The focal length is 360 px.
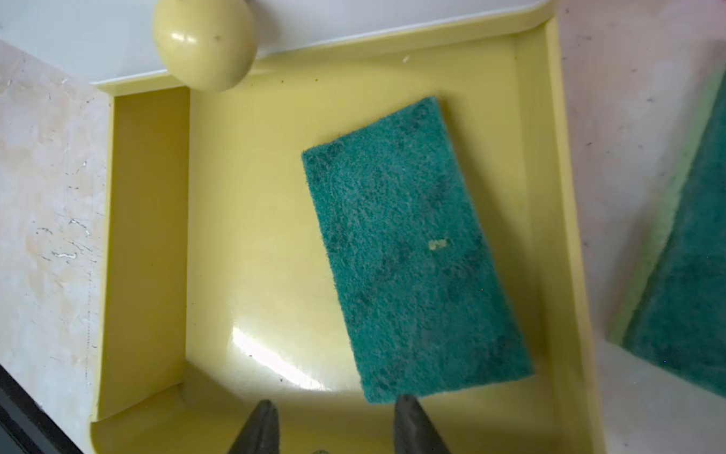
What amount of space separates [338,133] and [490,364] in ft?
0.423

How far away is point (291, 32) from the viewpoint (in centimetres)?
11.9

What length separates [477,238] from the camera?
0.155m

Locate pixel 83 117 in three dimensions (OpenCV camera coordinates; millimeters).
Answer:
(-220, -80, 264)

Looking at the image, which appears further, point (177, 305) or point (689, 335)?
point (177, 305)

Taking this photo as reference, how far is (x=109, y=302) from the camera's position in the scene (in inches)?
6.37

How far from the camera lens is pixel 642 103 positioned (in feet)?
0.549

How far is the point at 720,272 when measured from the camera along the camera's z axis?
138 mm

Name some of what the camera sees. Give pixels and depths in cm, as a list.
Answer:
- flat green rectangular scouring sponge [411, 253]: 16.1 cm

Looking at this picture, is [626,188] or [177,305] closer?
[626,188]

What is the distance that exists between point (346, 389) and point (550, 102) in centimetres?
14.8

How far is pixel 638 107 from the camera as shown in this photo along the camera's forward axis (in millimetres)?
168

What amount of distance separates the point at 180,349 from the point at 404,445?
0.163m

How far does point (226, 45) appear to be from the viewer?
9.6cm

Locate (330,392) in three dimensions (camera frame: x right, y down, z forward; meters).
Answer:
(-0.018, 0.078, 0.186)

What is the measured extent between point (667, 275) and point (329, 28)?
0.147m

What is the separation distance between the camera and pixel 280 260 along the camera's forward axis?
202 mm
